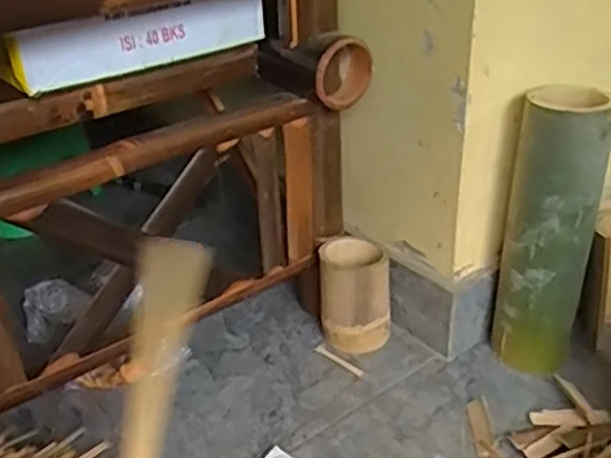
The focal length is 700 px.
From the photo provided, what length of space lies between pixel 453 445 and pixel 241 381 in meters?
0.258

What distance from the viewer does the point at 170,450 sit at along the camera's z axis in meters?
0.766

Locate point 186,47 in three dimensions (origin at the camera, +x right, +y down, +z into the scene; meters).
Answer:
(-0.129, -0.198, 0.760)

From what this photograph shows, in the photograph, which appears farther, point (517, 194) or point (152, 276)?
point (517, 194)

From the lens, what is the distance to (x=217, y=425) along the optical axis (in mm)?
800

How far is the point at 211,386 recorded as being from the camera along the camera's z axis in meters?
0.851

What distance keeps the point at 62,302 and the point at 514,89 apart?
2.065ft

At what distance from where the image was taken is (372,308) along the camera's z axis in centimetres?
86.6

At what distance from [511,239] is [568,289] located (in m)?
0.083

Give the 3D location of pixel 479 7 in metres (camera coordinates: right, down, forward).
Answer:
(0.170, -0.216, 0.686)

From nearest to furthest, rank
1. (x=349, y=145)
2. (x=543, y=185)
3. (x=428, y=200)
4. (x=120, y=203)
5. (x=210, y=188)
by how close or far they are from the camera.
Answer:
(x=543, y=185) < (x=428, y=200) < (x=349, y=145) < (x=210, y=188) < (x=120, y=203)

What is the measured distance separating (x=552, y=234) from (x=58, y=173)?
0.516m

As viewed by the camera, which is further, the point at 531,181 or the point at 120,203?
the point at 120,203

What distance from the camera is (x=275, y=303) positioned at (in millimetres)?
1004

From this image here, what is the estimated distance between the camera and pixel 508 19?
28.76 inches

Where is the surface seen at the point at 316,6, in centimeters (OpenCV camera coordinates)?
(1.2, -24.6, 77.2)

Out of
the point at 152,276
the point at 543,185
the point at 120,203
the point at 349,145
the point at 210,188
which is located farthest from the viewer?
the point at 120,203

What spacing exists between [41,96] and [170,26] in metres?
0.152

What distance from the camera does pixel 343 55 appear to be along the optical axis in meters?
0.804

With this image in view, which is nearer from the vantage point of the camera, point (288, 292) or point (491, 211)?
point (491, 211)

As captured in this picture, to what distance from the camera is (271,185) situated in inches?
32.59

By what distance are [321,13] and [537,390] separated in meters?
0.497

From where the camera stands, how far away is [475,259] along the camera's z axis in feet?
2.784
